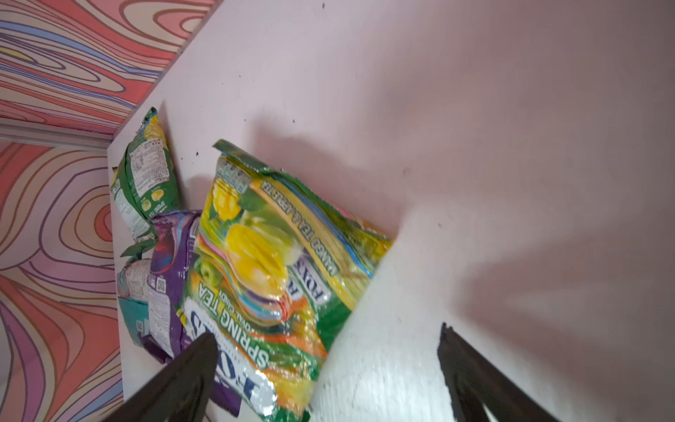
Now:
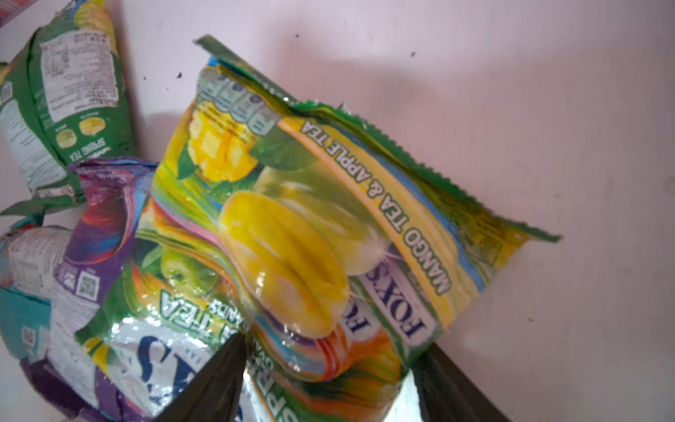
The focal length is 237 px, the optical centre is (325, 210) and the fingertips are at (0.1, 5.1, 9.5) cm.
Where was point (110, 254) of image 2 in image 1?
[168, 266]
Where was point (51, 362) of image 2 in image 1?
[151, 334]
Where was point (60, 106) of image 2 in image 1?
[142, 187]
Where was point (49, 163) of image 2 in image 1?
[141, 221]
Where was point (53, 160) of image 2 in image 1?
[142, 218]
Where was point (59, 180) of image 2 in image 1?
[147, 230]
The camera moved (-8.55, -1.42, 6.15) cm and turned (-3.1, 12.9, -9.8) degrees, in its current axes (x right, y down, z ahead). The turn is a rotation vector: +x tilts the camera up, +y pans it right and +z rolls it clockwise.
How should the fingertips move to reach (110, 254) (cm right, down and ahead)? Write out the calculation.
Match in image 1: (168, 266)
Lens distortion: small
Corrected for the turn = (168, 266) rotated by (3.1, -12.9, 9.8) degrees = (70, 225)
Parallax in x = 70 - 110 = -40 px
Pixels from centre = 70 - 325 = -255 px
Depth = (focal length × move right - pixels from centre × move ahead) / parallax = (237 × (-8.55) - (-255) × 6.15) / (-40) = (-2026.35 - (-1568.25)) / (-40) = -458.1 / (-40) = 11.5 cm
Right of the camera ≈ -10.5 cm
Down from the camera ≈ 2.0 cm
From the fingertips = (right, down, depth) - fingertips = (-10.5, 2.0, 11.5) - (0.1, 5.1, 9.5) = (-10.6, -3.1, 2.0) cm
Between the fingers? no
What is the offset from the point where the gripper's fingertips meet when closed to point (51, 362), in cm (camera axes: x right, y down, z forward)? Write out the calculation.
Match in image 1: (151, 334)
Lens distortion: small
Corrected for the turn = (151, 334) rotated by (3.1, -12.9, 9.8) degrees = (34, 303)
Parallax in y = 303 - 362 = -59 px
Pixels from centre = 303 - 210 = 93 px
Depth = (focal length × move down - pixels from centre × move ahead) / parallax = (237 × (-1.42) - 93 × 6.15) / (-59) = (-336.54 - 571.95) / (-59) = -908.49 / (-59) = 15.4 cm
Right of the camera ≈ -17.9 cm
Down from the camera ≈ 9.2 cm
From the fingertips = (right, down, depth) - fingertips = (-17.9, 9.2, 15.4) - (0.1, 5.1, 9.5) = (-18.0, 4.1, 5.9) cm
Between the fingers? no
